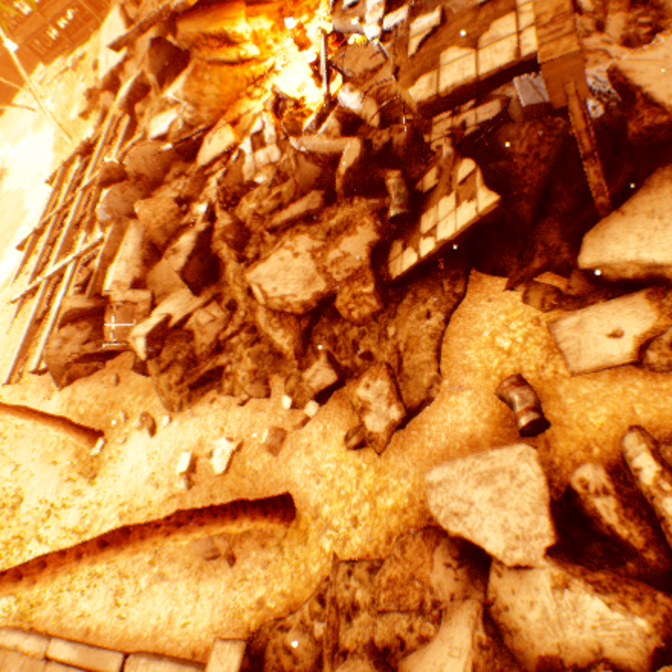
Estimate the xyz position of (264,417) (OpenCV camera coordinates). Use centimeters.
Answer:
(-146, 170, 1080)

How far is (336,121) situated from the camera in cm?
1153

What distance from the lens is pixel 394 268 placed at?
9.98 meters

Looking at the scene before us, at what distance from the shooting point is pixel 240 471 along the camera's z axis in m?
10.6

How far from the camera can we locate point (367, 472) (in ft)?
29.2

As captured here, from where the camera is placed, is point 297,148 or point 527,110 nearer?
point 527,110

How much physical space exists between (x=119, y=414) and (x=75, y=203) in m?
14.7

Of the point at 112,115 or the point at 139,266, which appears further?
the point at 112,115

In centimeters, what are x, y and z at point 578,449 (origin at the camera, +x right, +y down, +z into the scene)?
(360, 166, 704)

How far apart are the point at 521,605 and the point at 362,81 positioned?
41.0 feet

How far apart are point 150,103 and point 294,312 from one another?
53.8 feet

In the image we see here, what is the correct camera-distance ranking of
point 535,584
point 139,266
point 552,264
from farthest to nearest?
point 139,266 > point 552,264 > point 535,584

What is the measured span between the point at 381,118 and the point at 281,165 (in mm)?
2782

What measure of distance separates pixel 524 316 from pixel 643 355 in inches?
81.2

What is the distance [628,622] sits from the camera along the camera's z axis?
16.7ft

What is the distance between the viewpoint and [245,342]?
1199cm

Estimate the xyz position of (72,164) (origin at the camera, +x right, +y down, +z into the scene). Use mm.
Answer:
(-15850, -10582, 30730)

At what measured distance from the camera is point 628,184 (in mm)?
7770

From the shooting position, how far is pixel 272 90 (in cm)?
1693

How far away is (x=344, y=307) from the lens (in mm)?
10040

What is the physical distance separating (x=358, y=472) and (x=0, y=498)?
14231 mm

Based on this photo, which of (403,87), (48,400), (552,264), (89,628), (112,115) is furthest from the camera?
(112,115)

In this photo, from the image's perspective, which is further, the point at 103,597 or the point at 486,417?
the point at 103,597
